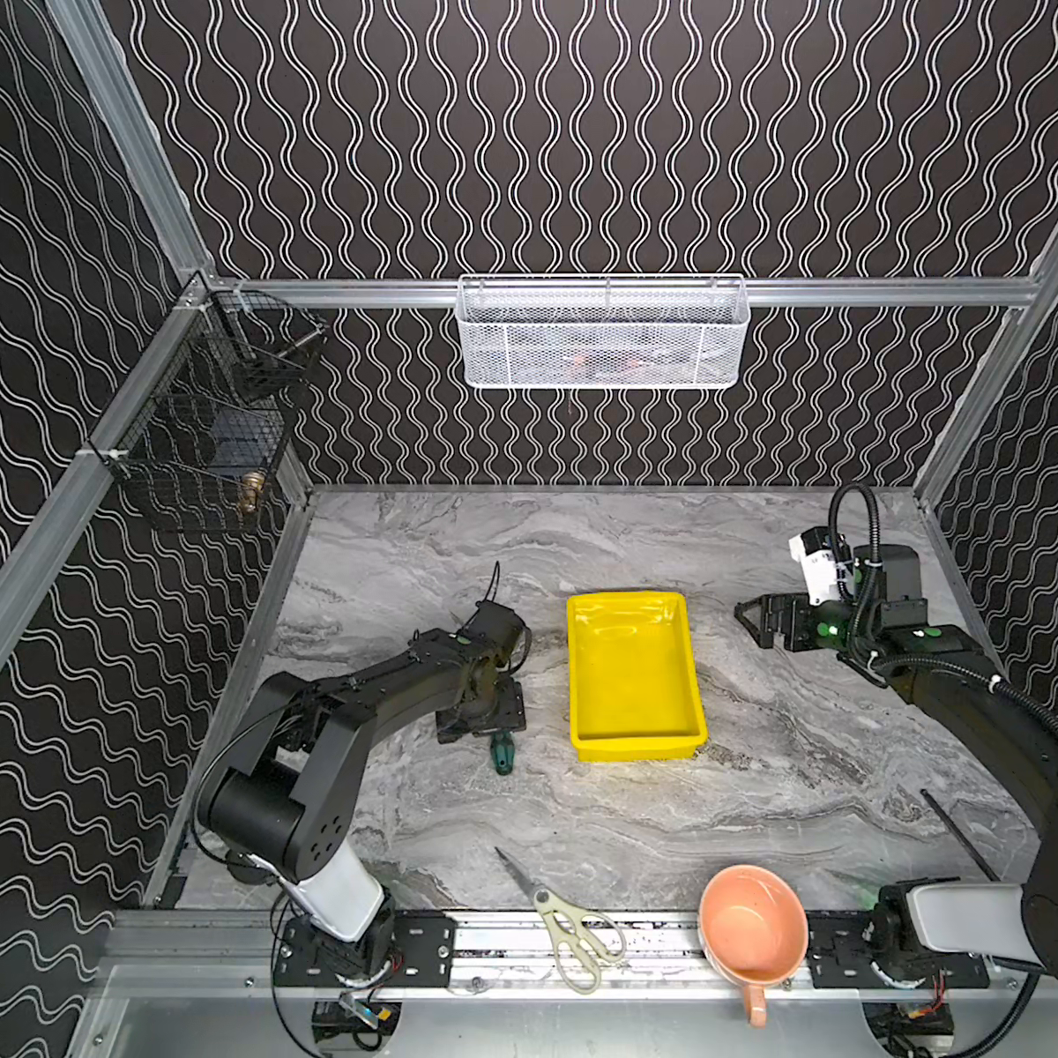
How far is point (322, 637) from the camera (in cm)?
103.0
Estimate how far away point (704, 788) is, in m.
0.881
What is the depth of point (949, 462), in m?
1.191
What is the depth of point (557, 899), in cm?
79.1
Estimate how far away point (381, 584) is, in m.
1.103
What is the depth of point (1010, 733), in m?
0.513
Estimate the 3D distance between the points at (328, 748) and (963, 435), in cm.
112.6
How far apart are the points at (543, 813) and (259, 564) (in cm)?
66.2
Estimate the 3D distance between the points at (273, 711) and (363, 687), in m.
0.074
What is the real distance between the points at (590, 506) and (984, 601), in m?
0.685
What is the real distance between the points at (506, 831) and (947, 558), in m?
0.910
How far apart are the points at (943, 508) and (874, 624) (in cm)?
70.5
